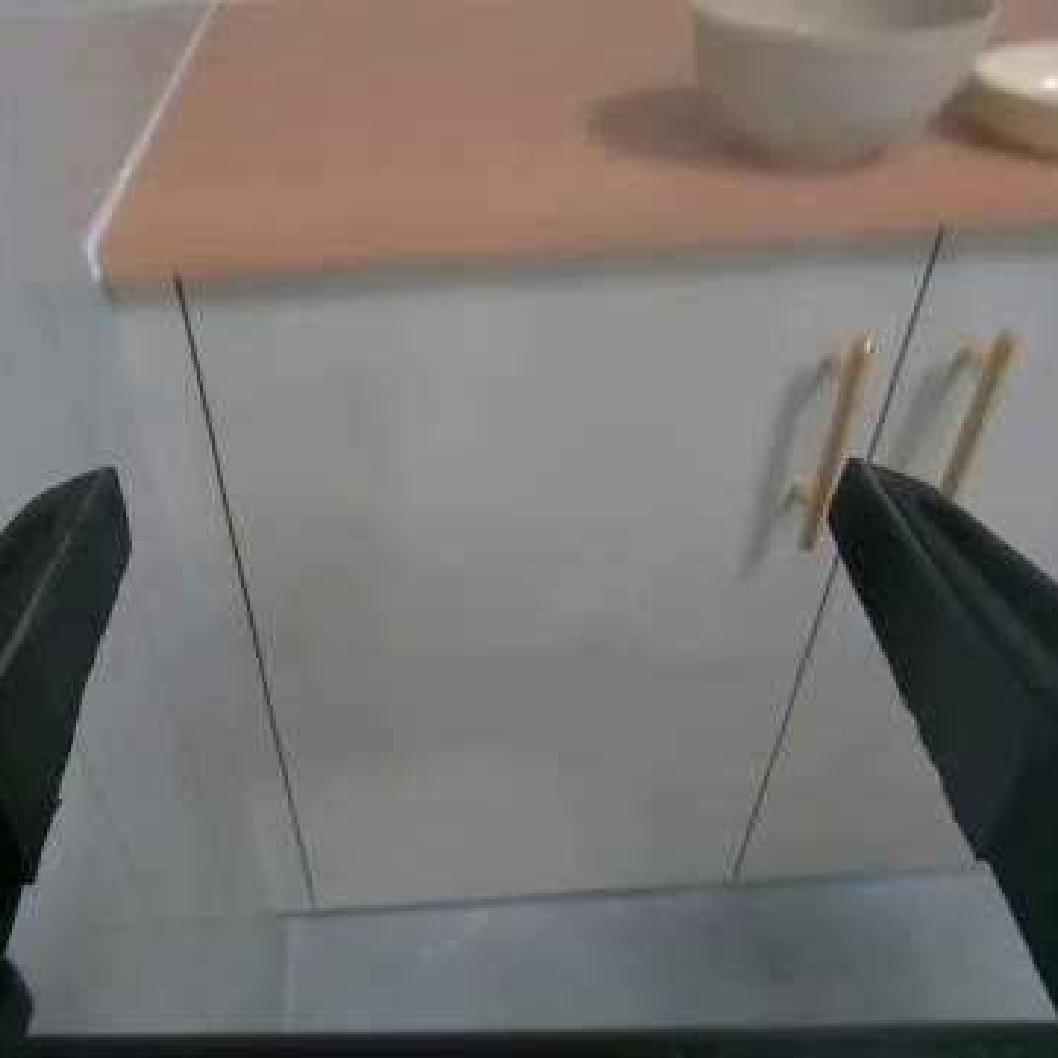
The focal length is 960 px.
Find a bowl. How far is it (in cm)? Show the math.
Position in the image: (833, 74)
Endpoints: (700, 83), (962, 83)
Size in pixels = 962 - 700 = 262 px
Actual size ≈ 12.2 cm
Distance = focal length * actual size / size in pixels = 960 * 12.2 / 262 = 44.7 cm
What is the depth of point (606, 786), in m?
0.788
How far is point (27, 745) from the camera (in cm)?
9.3
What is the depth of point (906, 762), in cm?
79.6
